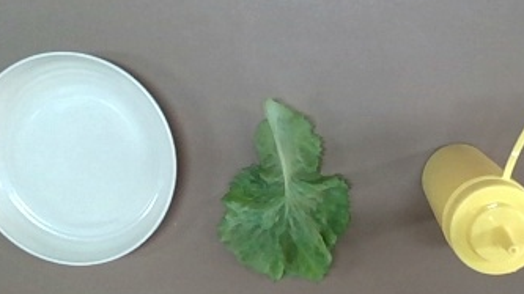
Stitching this image onto the left end of a panorama, would the yellow squeeze bottle at x=490, y=219 sit nearer the stitch line than the far edge?
yes
Camera's view: is leftward or rightward the way to push the yellow squeeze bottle at x=490, y=219 so it ends up touching the leaf at x=287, y=214?
leftward
